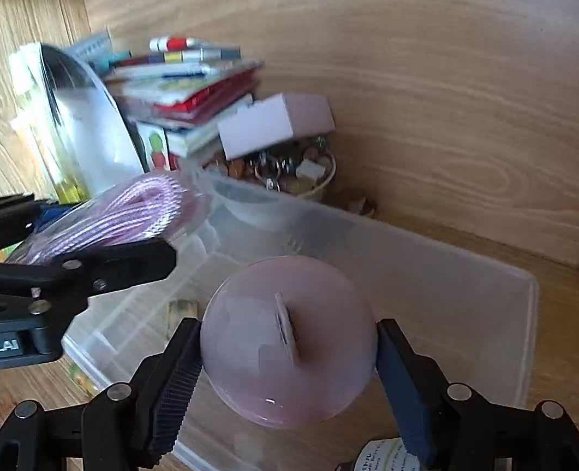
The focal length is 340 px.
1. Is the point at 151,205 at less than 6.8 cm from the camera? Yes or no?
no
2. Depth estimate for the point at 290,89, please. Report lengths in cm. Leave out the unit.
29.4
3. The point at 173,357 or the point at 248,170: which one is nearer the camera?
point at 173,357
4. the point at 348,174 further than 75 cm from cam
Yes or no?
no
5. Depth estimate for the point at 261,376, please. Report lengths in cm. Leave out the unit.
9.2
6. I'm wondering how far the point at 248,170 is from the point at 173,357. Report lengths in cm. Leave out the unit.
20.2
